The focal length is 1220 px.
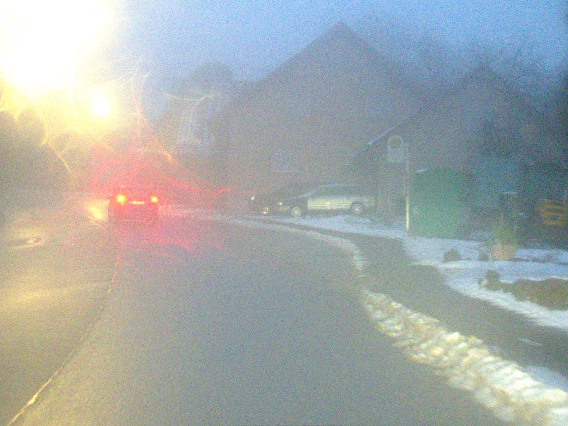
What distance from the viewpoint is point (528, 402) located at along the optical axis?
836 centimetres

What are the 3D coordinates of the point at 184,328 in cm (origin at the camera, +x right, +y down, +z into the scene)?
(-112, 130, 1368)

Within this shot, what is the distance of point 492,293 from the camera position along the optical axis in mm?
17104

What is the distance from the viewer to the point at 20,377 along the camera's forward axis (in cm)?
998

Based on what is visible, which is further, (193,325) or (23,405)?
(193,325)

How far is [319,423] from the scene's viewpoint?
823 centimetres

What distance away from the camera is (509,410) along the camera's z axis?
8.62m

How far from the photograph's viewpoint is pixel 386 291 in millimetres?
17336

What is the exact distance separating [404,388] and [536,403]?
1.58 meters

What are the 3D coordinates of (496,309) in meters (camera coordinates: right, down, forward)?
(2.71, 1.22, 15.51)

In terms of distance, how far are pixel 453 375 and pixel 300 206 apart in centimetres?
4355

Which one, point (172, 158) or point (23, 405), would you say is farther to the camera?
point (172, 158)

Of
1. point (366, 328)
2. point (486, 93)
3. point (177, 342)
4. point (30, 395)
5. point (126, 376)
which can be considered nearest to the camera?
point (30, 395)

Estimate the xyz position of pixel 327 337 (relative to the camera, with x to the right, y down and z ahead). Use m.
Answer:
(0.47, 1.33, 13.17)

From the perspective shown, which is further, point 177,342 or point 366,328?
point 366,328

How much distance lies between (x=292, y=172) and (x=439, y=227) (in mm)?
25030

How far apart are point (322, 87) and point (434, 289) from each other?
4203 cm

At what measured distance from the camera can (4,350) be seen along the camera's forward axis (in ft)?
38.1

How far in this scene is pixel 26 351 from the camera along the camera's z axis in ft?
38.8

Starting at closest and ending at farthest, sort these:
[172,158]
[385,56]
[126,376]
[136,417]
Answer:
[136,417] < [126,376] < [385,56] < [172,158]

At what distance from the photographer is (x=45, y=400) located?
8.89 metres

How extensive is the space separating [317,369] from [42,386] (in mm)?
2440

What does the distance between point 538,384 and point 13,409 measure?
12.3 ft
